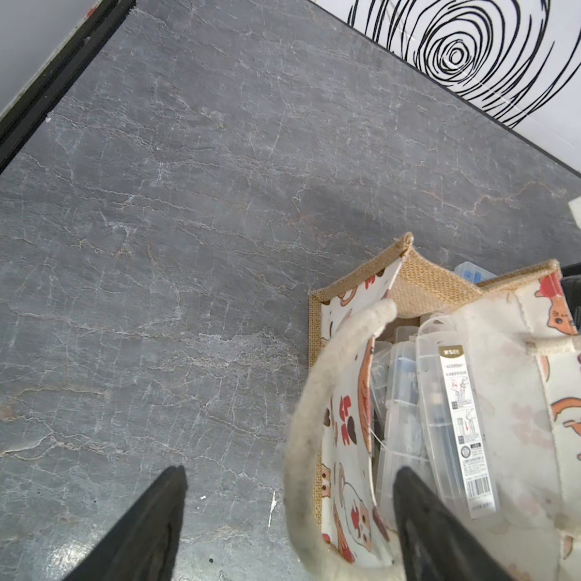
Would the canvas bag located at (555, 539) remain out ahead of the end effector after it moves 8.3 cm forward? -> Nope.
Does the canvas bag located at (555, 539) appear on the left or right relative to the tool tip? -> right
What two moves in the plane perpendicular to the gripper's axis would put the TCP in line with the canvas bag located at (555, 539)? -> Right by 17.7 cm, down by 14.6 cm.
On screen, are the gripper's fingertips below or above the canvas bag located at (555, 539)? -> Above.
